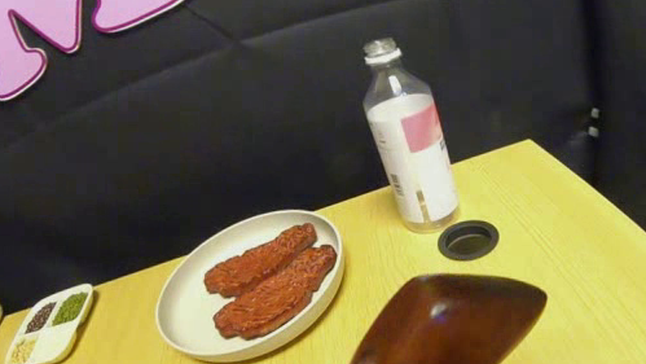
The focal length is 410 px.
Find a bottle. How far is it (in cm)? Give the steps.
Pixel: (403, 122)
Endpoints: (376, 143), (439, 125)
Apparent span = √((439 − 376)² + (143 − 125)²) = 66 px
Real span ≈ 5.6 cm
Distance = focal length × real span ÷ apparent span = 410 × 5.6 ÷ 66 = 34.8 cm
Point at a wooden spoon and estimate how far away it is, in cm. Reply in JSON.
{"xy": [455, 319], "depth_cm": 6.9}
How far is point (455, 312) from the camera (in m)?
0.07
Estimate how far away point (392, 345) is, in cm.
7.5
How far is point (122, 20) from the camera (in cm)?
41.2
